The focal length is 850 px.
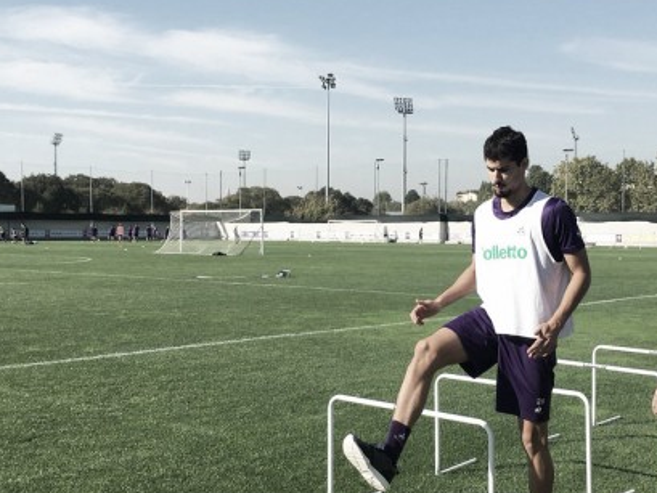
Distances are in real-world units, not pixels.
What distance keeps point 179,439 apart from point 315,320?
8.35 m

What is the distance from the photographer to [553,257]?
169 inches

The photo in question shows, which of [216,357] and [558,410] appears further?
[216,357]

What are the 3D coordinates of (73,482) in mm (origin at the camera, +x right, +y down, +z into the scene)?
(-1686, 1570, 5839)

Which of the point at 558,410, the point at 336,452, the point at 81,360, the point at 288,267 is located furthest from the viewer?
the point at 288,267

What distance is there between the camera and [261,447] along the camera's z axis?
659 cm

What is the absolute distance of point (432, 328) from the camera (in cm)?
1459

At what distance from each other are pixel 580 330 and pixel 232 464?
916 centimetres

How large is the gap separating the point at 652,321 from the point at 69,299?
12.5 meters

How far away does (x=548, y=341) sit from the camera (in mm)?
4189

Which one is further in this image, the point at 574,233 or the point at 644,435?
the point at 644,435

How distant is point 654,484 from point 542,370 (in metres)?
1.89

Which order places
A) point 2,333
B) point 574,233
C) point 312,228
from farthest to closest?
point 312,228, point 2,333, point 574,233

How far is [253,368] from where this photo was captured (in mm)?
10209

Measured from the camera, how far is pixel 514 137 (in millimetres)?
4288

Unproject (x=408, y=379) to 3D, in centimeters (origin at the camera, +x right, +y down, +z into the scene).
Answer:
(44, 73, 464)

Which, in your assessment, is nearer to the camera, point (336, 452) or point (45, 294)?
point (336, 452)

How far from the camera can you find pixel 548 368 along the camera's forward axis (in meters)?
4.31

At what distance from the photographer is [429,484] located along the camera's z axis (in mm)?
5586

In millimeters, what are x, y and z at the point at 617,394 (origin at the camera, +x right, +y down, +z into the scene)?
(2945, 1510, 8443)

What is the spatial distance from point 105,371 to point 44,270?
22.4m

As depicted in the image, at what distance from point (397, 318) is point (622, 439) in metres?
8.97

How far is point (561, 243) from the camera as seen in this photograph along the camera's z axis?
14.0ft
